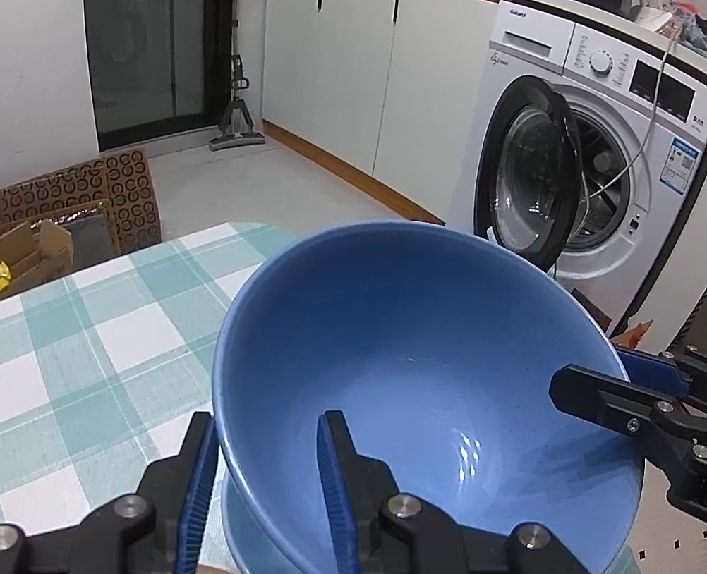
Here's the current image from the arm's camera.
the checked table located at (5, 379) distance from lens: 32.1 cm
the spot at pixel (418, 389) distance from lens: 21.1 cm
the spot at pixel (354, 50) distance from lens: 145.1 cm
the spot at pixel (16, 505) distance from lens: 23.4 cm
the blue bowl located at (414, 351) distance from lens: 21.4 cm
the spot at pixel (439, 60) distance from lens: 121.9 cm
